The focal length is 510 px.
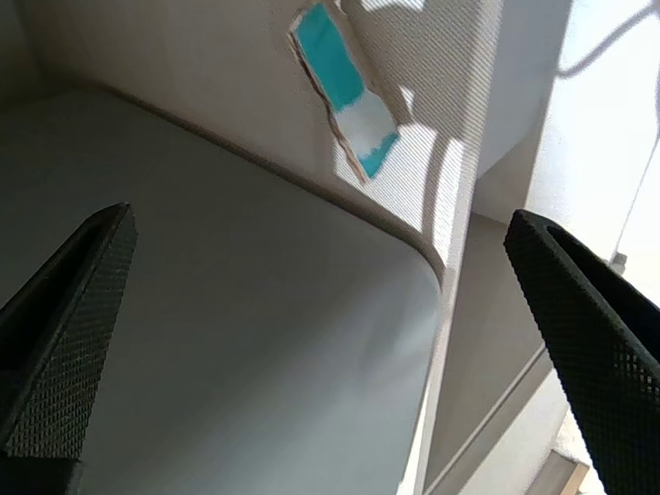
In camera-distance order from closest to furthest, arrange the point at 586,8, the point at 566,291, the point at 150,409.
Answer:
the point at 566,291, the point at 150,409, the point at 586,8

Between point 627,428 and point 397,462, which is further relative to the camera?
point 397,462

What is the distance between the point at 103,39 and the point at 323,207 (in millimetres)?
263

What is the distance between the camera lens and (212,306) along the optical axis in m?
0.222

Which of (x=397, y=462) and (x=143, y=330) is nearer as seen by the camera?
(x=143, y=330)

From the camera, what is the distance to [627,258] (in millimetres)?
679

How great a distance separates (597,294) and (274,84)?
0.791ft

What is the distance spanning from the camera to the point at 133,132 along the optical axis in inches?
14.68

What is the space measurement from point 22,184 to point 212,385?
222 mm

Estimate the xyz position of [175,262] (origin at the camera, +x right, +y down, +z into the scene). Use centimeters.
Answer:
(-7.8, 0.8, 24.6)

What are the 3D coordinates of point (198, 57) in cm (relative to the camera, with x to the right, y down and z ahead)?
(-9.0, -12.9, 33.4)

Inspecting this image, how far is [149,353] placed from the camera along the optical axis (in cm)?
19.9

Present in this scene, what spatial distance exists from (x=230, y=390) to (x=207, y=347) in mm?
24

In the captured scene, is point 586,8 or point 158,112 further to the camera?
point 586,8

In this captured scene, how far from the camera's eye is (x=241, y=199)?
294 mm

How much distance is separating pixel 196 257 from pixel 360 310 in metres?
0.086

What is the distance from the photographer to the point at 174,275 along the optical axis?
0.238 metres

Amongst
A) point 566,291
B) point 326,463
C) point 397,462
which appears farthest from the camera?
point 397,462

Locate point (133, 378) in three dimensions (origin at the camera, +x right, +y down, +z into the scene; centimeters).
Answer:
(-7.7, 5.1, 18.9)

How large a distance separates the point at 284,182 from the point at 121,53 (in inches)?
7.93

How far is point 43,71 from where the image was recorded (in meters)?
0.491

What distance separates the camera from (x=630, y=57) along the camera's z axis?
546mm

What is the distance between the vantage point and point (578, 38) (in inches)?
22.27
